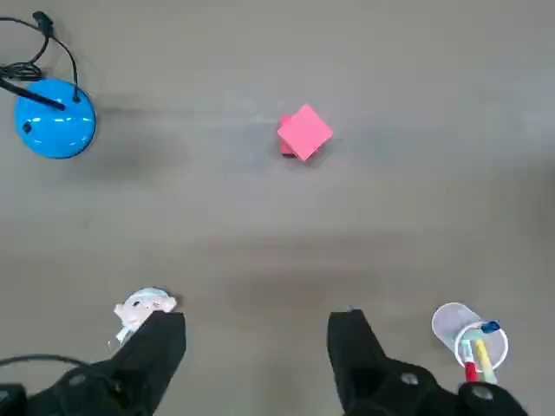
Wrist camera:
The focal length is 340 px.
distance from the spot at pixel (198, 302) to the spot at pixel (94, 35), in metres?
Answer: 0.519 metres
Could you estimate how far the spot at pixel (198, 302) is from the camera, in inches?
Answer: 25.3 inches
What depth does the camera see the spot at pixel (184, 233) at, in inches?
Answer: 24.6 inches
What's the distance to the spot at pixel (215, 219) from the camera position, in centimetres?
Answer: 62.3 centimetres
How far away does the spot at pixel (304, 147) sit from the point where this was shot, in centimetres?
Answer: 49.0 centimetres
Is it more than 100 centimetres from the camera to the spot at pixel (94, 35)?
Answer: no
